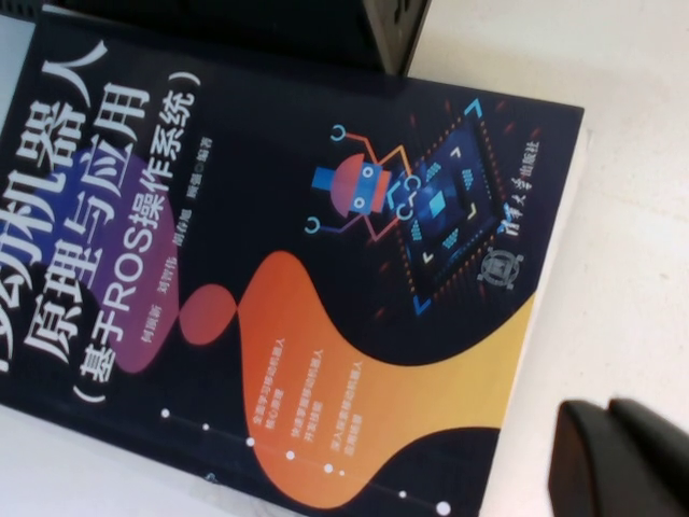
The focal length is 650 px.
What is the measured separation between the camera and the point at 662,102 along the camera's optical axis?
28.9 cm

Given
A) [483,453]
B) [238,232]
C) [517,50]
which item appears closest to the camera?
[483,453]

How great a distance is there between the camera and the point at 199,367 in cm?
26.0

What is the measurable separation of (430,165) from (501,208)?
0.03 metres

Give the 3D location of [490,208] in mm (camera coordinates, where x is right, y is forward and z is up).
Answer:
(56, 246, 24)

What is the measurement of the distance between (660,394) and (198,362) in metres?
0.19

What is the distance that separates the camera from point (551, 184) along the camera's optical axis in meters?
0.24

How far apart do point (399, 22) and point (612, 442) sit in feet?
0.74

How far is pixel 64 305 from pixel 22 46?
0.18 metres

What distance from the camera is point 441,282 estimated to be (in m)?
0.24

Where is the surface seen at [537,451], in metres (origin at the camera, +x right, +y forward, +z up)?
(0.082, 0.275, -0.075)

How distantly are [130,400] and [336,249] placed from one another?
10.3 centimetres

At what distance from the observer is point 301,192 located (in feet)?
0.86

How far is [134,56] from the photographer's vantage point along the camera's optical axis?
28.8 centimetres

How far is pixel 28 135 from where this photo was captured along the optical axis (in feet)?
0.96

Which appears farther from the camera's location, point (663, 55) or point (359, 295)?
point (663, 55)

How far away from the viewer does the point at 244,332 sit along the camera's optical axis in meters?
0.26

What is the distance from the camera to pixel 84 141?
11.30 inches

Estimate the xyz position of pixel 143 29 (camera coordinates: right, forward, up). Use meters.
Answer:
(-0.087, 0.289, 0.107)

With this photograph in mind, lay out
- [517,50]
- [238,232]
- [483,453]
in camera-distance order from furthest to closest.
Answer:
[517,50], [238,232], [483,453]

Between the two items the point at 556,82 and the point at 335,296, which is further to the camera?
the point at 556,82

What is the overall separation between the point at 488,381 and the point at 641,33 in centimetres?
17.9
